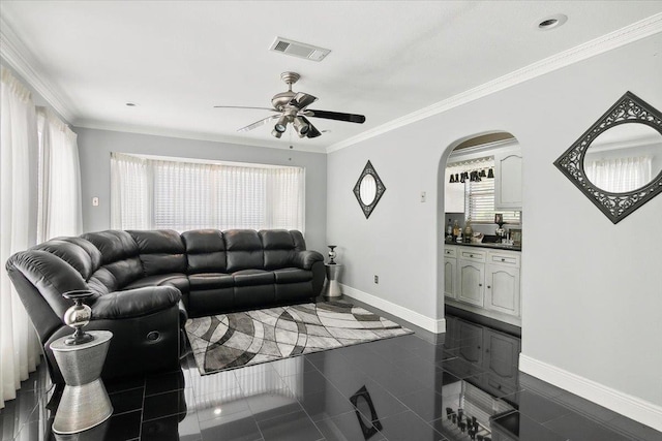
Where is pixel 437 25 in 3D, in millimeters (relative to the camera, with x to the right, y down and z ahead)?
(709, -1308, 2266)

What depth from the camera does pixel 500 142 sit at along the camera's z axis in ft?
15.3

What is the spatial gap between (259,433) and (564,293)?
248 centimetres

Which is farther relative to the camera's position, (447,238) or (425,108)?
(447,238)

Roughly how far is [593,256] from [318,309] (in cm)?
323

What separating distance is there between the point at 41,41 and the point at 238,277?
10.3 ft

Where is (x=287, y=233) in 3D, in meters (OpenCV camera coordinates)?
(-0.74, 0.23, 5.69)

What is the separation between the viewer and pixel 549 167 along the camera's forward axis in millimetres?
2779

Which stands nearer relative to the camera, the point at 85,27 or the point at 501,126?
the point at 85,27

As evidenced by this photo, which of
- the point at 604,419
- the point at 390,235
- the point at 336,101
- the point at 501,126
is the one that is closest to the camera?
the point at 604,419

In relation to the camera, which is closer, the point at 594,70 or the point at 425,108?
the point at 594,70

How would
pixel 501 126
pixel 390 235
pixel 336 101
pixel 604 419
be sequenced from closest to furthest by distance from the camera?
pixel 604 419, pixel 501 126, pixel 336 101, pixel 390 235

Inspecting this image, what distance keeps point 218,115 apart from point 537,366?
14.4 ft

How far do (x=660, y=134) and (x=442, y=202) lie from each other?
200cm

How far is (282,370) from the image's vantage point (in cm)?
293

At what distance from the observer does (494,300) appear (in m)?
4.29

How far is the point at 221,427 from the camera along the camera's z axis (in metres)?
2.14

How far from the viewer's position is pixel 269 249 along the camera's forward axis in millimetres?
5480

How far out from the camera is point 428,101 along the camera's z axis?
12.5 feet

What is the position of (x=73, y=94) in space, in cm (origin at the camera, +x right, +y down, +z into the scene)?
(-283, -139, 372)

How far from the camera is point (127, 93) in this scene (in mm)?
3670

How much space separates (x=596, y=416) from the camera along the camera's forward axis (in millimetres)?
2283

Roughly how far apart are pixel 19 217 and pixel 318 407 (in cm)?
265
